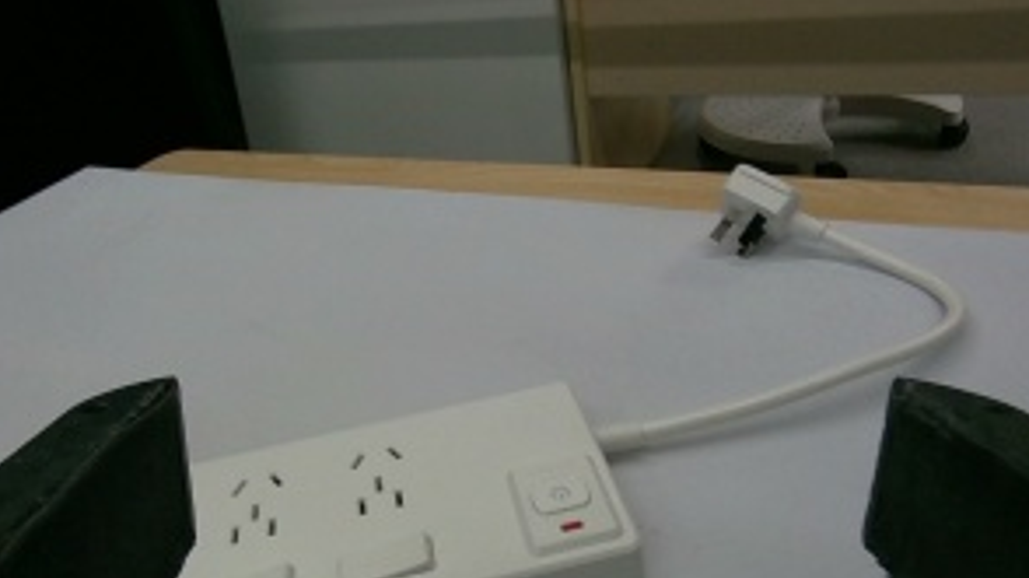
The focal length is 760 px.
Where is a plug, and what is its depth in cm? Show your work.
Pixel: (761, 208)
Opposite edges: (739, 248), (771, 177)
Size in pixels = sqrt((771 - 739)^2 + (248 - 177)^2) = 78 px
Actual size ≈ 3.7 cm
Depth = focal length * actual size / size in pixels = 760 * 3.7 / 78 = 36.1 cm
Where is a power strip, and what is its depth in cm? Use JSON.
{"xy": [414, 534], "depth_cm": 23.7}
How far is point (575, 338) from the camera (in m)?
0.35
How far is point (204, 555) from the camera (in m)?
0.25
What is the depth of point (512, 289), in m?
0.40
